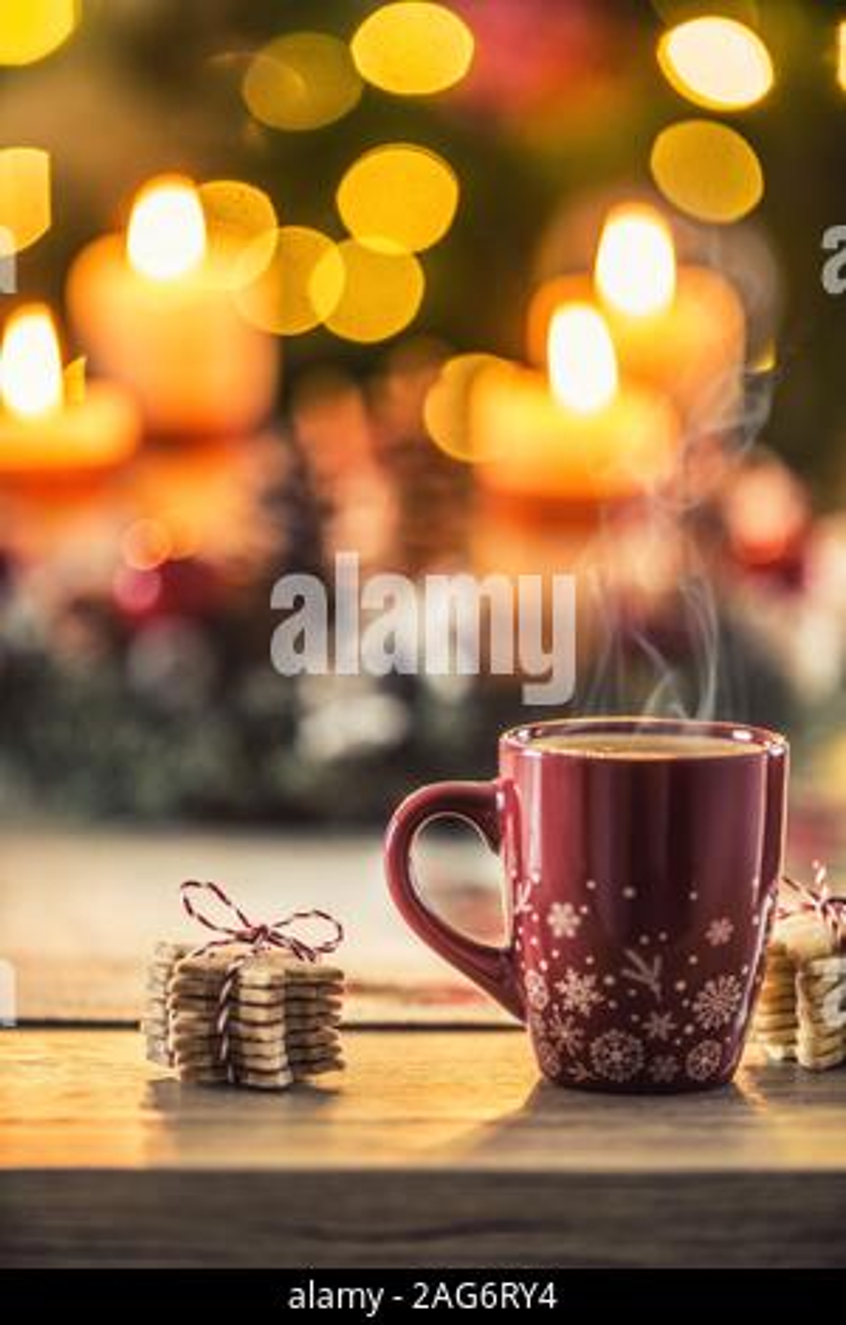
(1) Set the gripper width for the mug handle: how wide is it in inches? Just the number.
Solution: 1.3
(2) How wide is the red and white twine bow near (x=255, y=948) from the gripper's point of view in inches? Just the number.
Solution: 1.7
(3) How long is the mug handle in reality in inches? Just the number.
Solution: 2.7
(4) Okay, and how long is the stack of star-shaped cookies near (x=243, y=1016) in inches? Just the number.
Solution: 2.1
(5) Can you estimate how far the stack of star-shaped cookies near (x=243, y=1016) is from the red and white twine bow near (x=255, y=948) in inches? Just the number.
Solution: 1.1
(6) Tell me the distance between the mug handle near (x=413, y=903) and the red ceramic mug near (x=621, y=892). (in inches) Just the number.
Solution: 2.7
